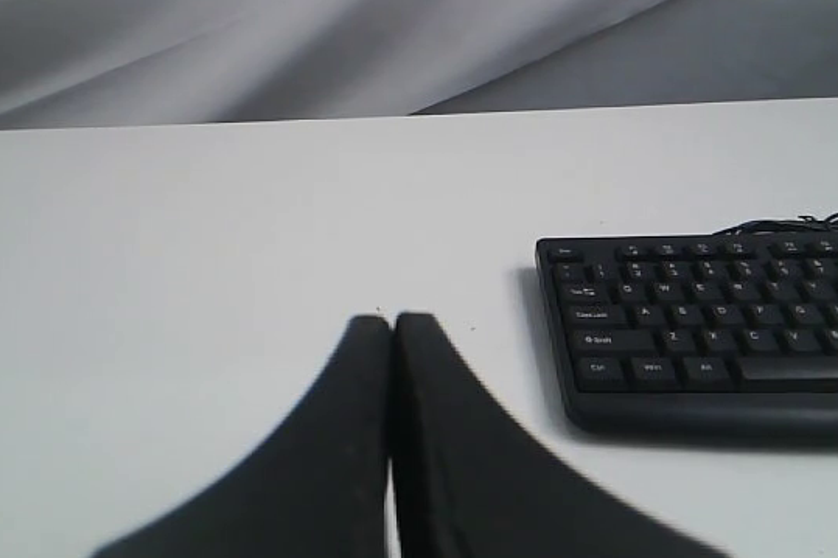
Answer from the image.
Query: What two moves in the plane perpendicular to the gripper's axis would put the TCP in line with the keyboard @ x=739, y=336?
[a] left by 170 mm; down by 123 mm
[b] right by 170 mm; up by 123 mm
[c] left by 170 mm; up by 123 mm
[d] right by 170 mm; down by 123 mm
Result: [d] right by 170 mm; down by 123 mm
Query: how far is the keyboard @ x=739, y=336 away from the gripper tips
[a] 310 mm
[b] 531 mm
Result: [a] 310 mm
